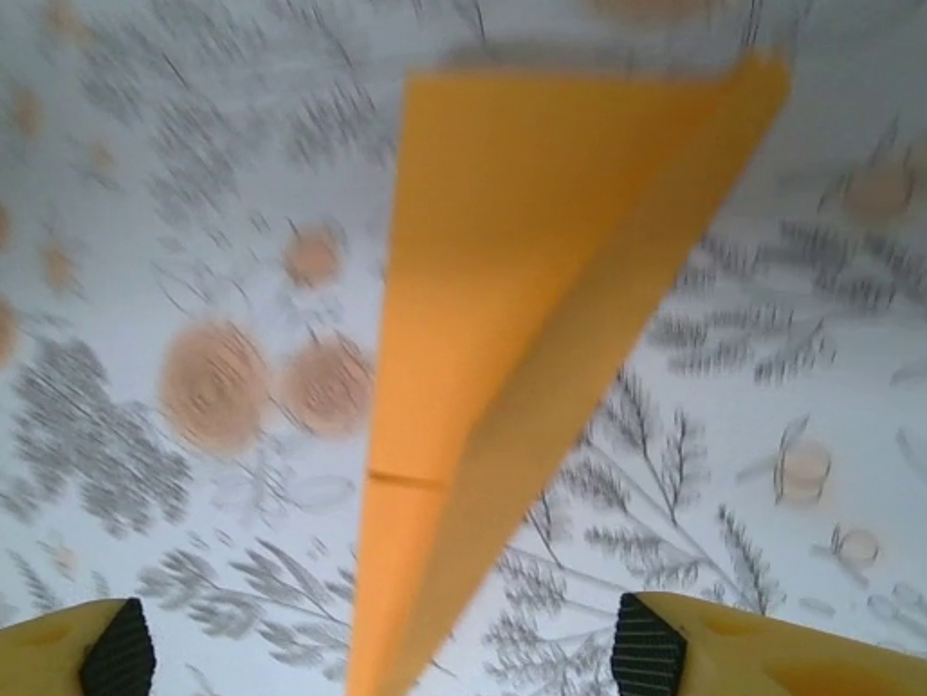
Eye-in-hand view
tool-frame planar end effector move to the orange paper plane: right: 1.8 inches, up: 1.4 inches
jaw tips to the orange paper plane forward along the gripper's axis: 4.2 inches
